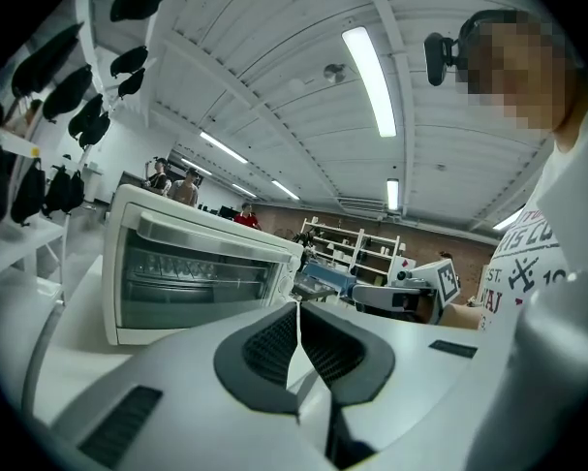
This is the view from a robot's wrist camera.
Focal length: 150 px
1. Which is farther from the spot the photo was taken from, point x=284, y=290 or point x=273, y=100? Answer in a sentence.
Given point x=284, y=290 and point x=273, y=100, the farther one from the lens is point x=273, y=100.
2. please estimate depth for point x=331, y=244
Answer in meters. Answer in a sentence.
Measured from the camera, point x=331, y=244 is 4.21m away.
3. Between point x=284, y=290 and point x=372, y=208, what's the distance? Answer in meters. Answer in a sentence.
A straight line from point x=284, y=290 to point x=372, y=208 would be 3.99m long.
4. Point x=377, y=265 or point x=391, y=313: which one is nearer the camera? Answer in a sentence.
Between point x=377, y=265 and point x=391, y=313, the lens is nearest to point x=391, y=313.
